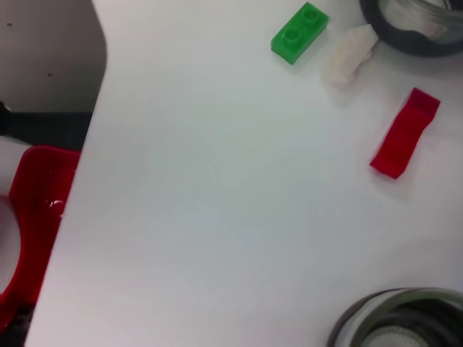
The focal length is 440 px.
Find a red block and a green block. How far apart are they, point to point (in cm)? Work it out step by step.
Red block: at (391, 159), depth ≈ 22.5 cm
Green block: at (307, 23), depth ≈ 24.4 cm
Offset in the image plane ≈ 8.6 cm
Depth offset = 24.4 − 22.5 = 1.9 cm
Straight-line distance = √(offset in the image plane² + depth offset²) = √(8.6² + 1.9²) = 8.8 cm
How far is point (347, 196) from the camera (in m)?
0.228
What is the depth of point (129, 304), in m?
0.216
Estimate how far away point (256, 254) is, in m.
0.221
